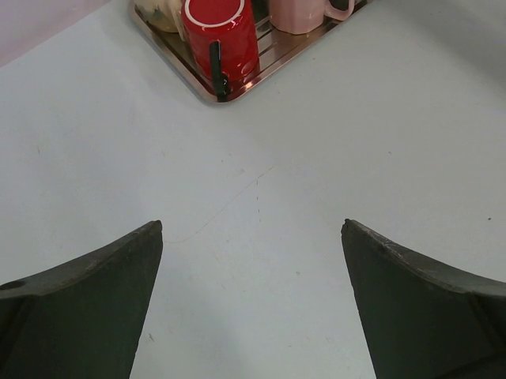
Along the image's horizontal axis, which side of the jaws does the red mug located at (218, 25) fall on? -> left
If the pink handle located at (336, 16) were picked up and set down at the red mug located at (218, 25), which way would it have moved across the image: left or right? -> left
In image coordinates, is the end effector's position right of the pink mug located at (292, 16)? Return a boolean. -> false
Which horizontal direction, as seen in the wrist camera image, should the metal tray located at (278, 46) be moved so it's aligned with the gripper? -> left
